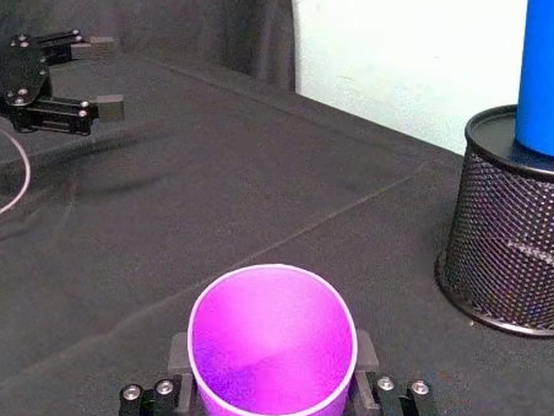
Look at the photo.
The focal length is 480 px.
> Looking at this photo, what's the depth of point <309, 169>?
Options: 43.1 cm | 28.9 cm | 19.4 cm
43.1 cm
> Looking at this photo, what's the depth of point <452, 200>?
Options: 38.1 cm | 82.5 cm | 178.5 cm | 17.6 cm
38.1 cm
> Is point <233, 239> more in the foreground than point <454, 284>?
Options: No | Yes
No
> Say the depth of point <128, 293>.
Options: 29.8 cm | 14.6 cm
29.8 cm
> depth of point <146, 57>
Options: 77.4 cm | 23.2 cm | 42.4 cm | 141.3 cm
77.4 cm
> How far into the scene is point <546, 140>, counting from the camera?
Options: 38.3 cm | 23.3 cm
23.3 cm
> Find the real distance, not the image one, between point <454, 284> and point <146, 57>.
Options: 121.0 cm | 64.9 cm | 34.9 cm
64.9 cm
